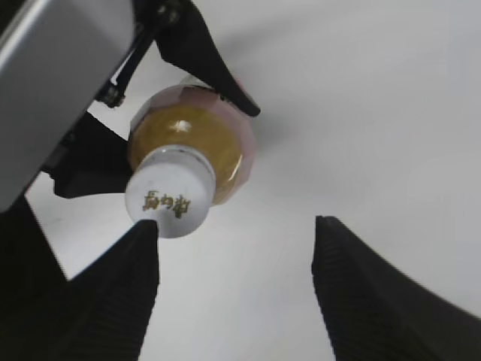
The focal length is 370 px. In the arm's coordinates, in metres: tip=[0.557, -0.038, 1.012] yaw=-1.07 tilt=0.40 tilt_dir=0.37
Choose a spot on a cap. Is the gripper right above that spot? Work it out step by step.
Cap: pixel (167, 204)
Going straight down, the gripper lands at: (220, 187)
Offset right in the picture ≈ -0.024 m
Offset up in the picture ≈ 0.013 m (as if seen from straight overhead; perspective puts the point's pixel below the landing spot)
Picture right, in the arm's axes = (cos(yaw), sin(yaw)) = (cos(-1.07), sin(-1.07)) = (0.480, -0.877)
Picture up, in the arm's axes = (-sin(yaw), cos(yaw)) = (0.877, 0.480)
Move = offset right × picture right + offset up × picture up = -0.024 × (0.480, -0.877) + 0.013 × (0.877, 0.480) = (0.000, 0.027) m
Target = tip + move = (0.557, -0.038) + (0.000, 0.027) = (0.557, -0.011) m
Length of the move = √(0.000² + 0.027²) = 0.027 m
Lined up (within 0.02 m)? 0.027 ≥ 0.02, so no
